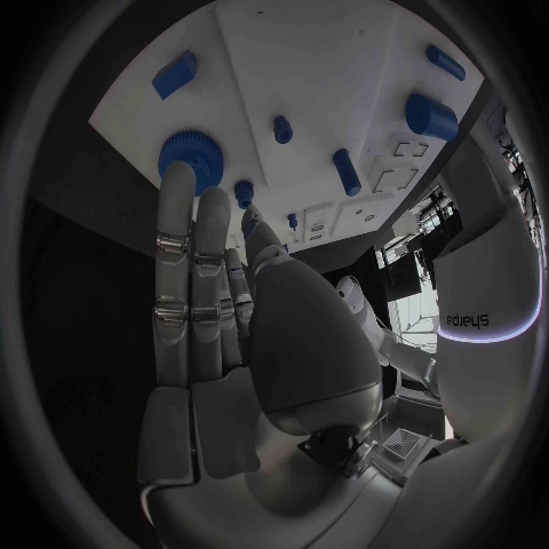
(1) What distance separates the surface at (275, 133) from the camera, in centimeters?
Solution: 9.4
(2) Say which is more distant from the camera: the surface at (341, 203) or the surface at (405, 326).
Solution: surface at (405, 326)
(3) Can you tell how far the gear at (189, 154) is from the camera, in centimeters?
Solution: 10.2
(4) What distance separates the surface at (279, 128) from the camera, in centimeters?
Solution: 9.1
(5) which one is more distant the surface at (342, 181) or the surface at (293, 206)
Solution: surface at (293, 206)
